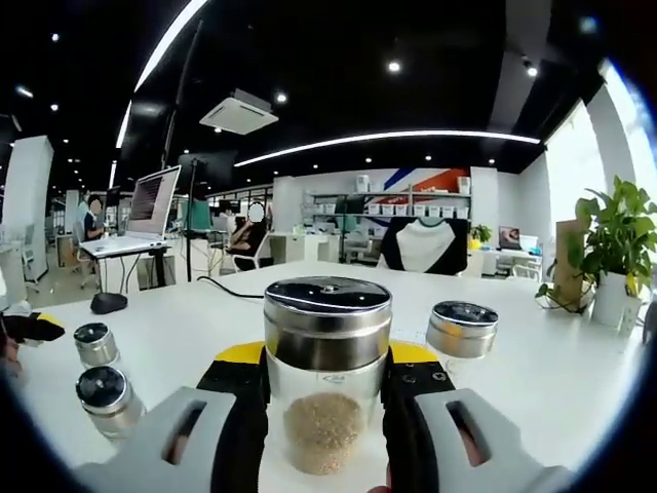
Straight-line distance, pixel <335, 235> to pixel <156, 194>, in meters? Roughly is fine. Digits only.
3.64

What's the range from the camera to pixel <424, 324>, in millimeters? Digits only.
365

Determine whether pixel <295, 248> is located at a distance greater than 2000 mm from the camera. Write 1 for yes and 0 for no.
1

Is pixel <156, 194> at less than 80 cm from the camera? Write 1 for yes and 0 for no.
1

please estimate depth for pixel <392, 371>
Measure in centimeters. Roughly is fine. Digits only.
7

